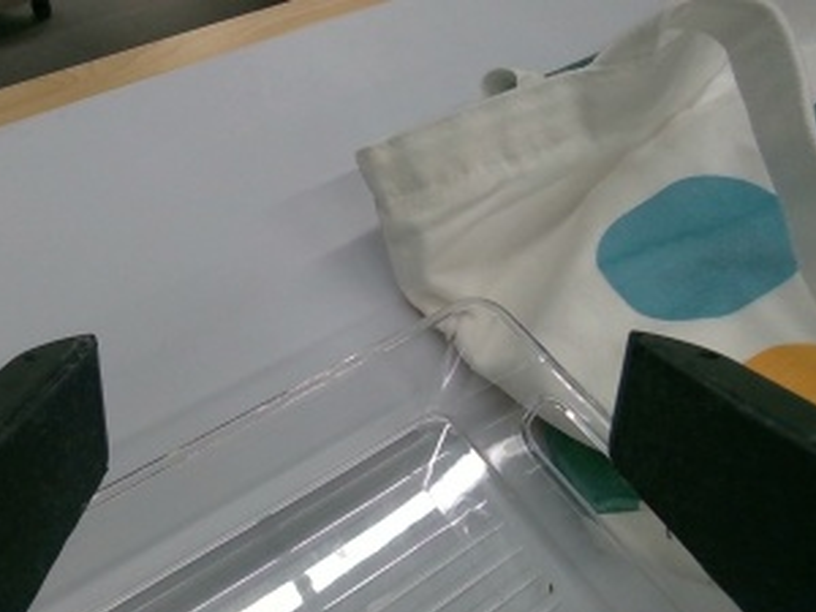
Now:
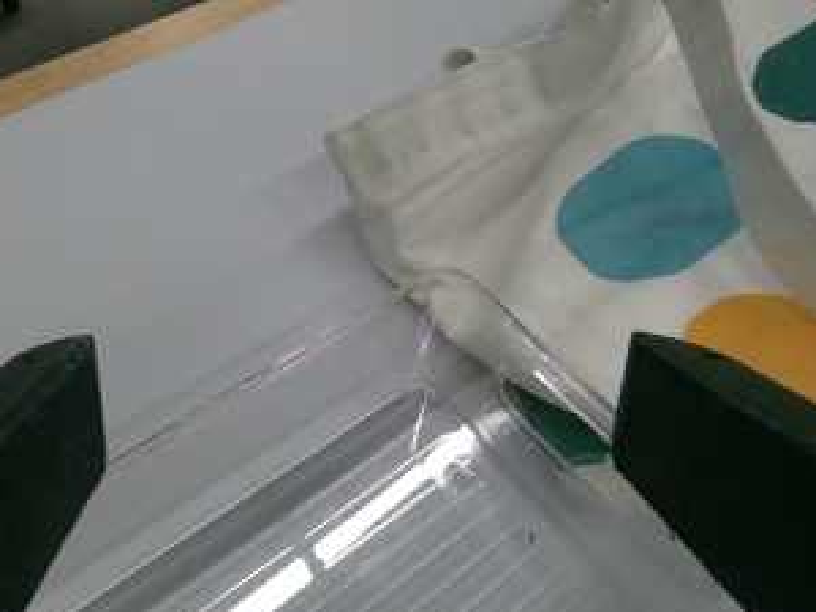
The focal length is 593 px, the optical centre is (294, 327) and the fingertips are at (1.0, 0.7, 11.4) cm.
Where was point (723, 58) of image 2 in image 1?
[788, 101]
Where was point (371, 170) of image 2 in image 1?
[405, 188]
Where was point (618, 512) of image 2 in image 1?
[645, 564]
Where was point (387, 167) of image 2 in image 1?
[423, 186]
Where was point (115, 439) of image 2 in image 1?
[120, 455]
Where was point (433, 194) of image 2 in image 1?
[469, 218]
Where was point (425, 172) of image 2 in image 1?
[462, 195]
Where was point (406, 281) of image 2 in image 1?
[434, 310]
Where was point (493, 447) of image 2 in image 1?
[513, 488]
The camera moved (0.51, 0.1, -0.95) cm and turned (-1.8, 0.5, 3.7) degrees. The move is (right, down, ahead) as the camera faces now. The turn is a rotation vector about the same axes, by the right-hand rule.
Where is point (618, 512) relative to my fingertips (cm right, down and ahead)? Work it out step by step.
Match in image 1: (645, 564)
Lens distortion: small
With the camera's turn undone = (645, 564) rotated by (1.8, -0.5, -3.7) degrees = (648, 519)
Parallax in x = 648 - 618 = 30 px
Pixels from centre = 648 - 294 = 354 px
Depth = (focal length * move right - pixels from centre * move ahead) / parallax = (593 * 0.51 - 354 * (-0.95)) / 30 = (302.43 - (-336.3)) / 30 = 638.73 / 30 = 21.3 cm
Right of the camera: about 11.8 cm
Down from the camera: about 6.7 cm
From the fingertips = (right, down, depth) - fingertips = (11.8, 6.7, 21.3) - (1.0, 0.7, 11.4) = (10.8, 6.0, 9.9) cm
Would closing now pinch that exact spot? no
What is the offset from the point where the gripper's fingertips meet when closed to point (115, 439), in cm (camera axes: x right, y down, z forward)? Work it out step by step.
Match in image 1: (120, 455)
Lens distortion: small
With the camera's turn undone = (120, 455) rotated by (1.8, -0.5, -3.7) degrees = (124, 447)
Parallax in x = 124 - 115 = 9 px, too small to triangulate
Depth: about 25.1 cm
Right of the camera = (x - centre x) * depth / focal length = (115 - 294) * 25.1 / 593 = -7.6 cm
Down from the camera = (y - centre y) * depth / focal length = (439 - 327) * 25.1 / 593 = 4.7 cm
From the fingertips = (right, down, depth) - fingertips = (-7.6, 4.7, 25.1) - (1.0, 0.7, 11.4) = (-8.6, 4.0, 13.7) cm
Would closing now pinch that exact spot? no
